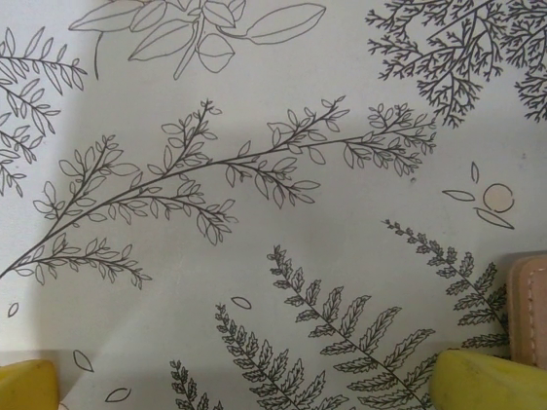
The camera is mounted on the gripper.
In this picture, the tan card holder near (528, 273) is left of the gripper or right?
Answer: right
How far from the camera would you say the tan card holder is in centimetres? Digits only.
Answer: 8.6
In the camera's picture, would you move the gripper up or down to point at the tan card holder?
Answer: up
